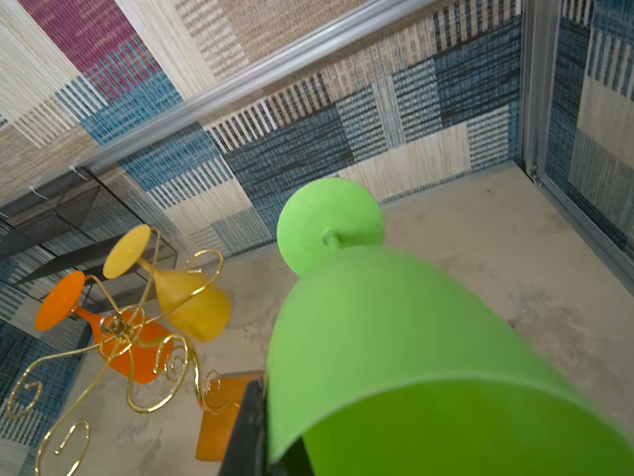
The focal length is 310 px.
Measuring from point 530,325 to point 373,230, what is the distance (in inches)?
15.56

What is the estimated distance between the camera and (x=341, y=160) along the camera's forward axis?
2.237 ft

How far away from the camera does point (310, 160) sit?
674 mm

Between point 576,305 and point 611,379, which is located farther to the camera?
point 576,305

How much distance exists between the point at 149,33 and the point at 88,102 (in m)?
0.185

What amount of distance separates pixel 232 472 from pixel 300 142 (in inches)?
24.60

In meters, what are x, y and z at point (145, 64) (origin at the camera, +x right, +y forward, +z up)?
(-0.298, 0.490, 0.282)

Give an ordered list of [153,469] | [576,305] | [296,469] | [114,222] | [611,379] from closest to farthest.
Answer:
[296,469]
[611,379]
[576,305]
[153,469]
[114,222]

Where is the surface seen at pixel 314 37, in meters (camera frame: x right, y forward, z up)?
(-0.007, 0.439, 0.267)

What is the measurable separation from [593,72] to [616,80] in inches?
1.49

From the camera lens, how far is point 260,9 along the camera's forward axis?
0.466m

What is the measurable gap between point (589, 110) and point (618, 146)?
2.56 inches

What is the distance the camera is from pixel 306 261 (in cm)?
22.9

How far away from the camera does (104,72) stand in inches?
19.17

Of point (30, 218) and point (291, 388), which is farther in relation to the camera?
point (30, 218)

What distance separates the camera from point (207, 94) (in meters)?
0.473

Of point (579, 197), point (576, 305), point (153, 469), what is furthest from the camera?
point (579, 197)

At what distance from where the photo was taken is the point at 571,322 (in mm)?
491

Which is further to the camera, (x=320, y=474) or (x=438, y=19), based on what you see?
(x=438, y=19)

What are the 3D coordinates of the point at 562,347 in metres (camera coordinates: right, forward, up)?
(0.313, 0.478, -0.132)

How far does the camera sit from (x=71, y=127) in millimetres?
545

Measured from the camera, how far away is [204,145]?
62.0cm

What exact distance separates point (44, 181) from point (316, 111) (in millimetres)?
582
